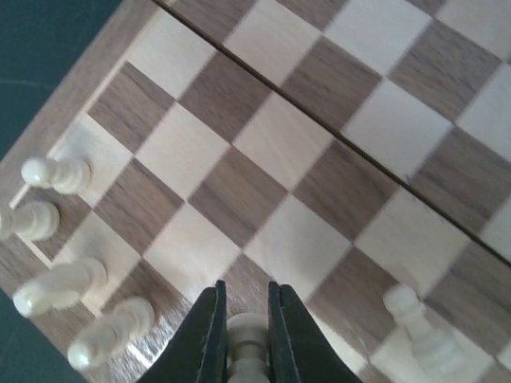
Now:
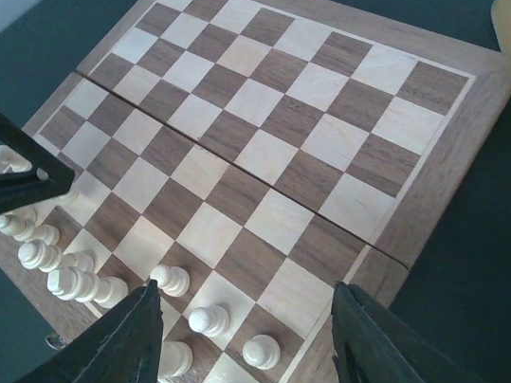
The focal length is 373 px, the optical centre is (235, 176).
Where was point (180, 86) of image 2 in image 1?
[363, 59]
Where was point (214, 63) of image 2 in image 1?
[431, 16]
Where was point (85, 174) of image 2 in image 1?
[188, 210]
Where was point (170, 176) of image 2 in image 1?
[353, 243]
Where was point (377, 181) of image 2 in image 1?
out of view
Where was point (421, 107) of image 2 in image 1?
out of view
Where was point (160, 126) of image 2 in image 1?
[329, 139]
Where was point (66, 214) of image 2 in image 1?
[161, 279]
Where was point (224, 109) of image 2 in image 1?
[456, 124]
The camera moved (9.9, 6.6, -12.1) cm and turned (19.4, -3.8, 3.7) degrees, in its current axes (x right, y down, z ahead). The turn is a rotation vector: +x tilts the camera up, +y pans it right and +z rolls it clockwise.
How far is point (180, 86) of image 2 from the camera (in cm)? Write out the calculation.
In image 1: (363, 59)
Lens distortion: small
Without the rotation = (363, 59) rotated by (-19.4, 3.8, -3.7) degrees = (381, 179)
Disparity in x = 381 - 180 = 201 px
Pixels from centre = 381 - 235 = 146 px
Depth = (focal length · move right - pixels from centre · move ahead) / disparity = (373 · 9.9 - 146 · (-12.1)) / 201 = (3692.7 - (-1766.6)) / 201 = 5459.3 / 201 = 27.2 cm
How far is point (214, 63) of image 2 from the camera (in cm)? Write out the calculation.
In image 1: (431, 16)
Lens distortion: small
Without the rotation = (431, 16) rotated by (-19.4, 3.8, -3.7) degrees = (439, 136)
Disparity in x = 439 - 214 = 225 px
Pixels from centre = 439 - 235 = 204 px
Depth = (focal length · move right - pixels from centre · move ahead) / disparity = (373 · 9.9 - 204 · (-12.1)) / 225 = (3692.7 - (-2468.4)) / 225 = 6161.1 / 225 = 27.4 cm
